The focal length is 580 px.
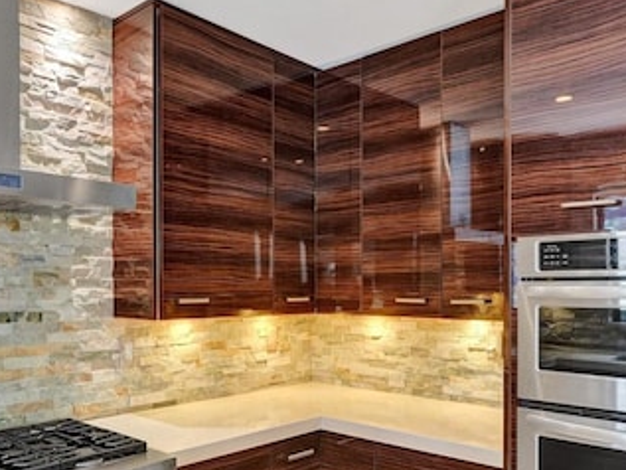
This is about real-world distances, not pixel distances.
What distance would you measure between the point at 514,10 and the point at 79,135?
1.67 m

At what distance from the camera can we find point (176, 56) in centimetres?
237

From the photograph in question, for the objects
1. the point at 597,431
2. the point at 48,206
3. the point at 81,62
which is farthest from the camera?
the point at 81,62

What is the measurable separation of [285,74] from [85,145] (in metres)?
0.99

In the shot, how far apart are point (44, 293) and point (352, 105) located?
1608 millimetres

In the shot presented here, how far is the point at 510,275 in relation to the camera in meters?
1.90

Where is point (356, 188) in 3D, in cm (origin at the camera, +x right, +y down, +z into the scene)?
(21, -21, 281)

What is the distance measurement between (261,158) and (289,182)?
7.9 inches

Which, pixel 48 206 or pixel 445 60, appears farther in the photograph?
pixel 445 60

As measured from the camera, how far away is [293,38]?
2.66 metres

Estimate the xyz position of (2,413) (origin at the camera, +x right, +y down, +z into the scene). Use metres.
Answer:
(-1.10, 0.64, 2.05)

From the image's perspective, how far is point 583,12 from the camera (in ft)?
6.05

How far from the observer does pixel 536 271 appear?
6.00ft

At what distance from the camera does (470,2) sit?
2.33 meters

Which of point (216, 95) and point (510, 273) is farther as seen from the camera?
point (216, 95)

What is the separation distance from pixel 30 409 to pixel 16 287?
0.46 m

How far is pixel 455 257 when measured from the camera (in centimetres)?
243

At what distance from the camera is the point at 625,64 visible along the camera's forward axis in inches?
68.9

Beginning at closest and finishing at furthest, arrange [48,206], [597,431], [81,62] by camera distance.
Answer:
[597,431]
[48,206]
[81,62]

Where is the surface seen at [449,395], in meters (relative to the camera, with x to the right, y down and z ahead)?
(0.66, 0.78, 2.74)

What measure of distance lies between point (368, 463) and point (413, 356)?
750 mm

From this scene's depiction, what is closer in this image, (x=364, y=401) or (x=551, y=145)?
(x=551, y=145)

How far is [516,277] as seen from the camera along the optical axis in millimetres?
1875
